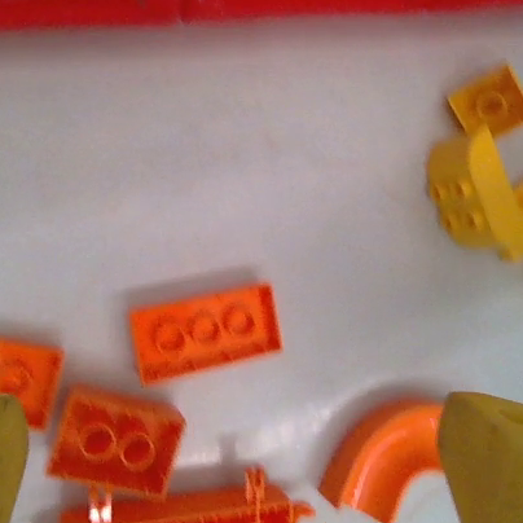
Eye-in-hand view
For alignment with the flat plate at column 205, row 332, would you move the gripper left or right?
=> left
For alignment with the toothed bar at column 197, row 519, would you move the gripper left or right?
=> left
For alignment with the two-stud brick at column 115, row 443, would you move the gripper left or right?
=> left
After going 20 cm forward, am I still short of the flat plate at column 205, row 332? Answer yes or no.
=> No
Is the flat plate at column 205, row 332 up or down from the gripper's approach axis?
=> down
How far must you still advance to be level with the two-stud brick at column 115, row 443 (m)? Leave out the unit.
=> 0.072
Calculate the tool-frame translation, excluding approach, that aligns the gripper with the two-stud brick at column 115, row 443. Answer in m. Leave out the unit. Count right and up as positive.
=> (-0.044, -0.088)
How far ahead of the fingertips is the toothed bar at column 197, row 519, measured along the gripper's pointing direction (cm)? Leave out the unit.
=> 6.4
